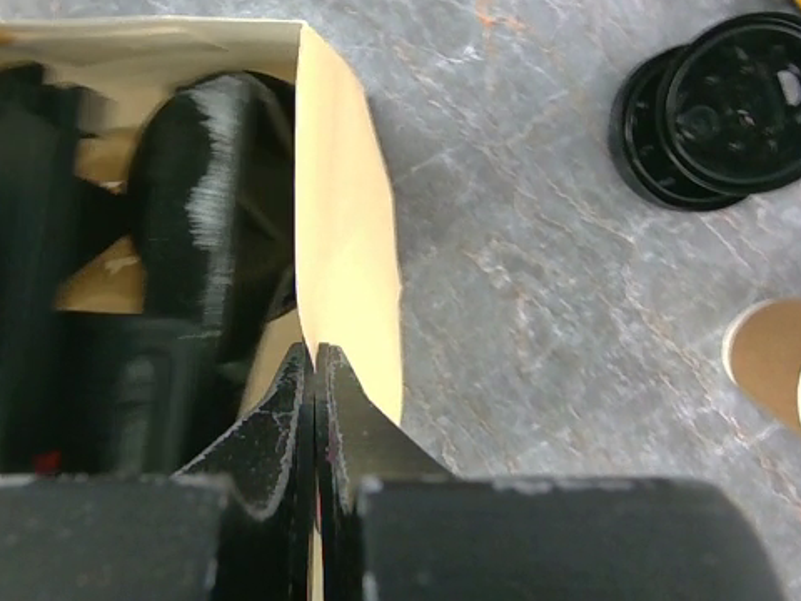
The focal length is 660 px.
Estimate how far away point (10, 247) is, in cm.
12.0
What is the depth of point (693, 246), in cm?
38.2
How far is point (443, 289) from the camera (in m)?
0.393
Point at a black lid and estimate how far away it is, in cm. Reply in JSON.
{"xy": [756, 99], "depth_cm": 33.8}
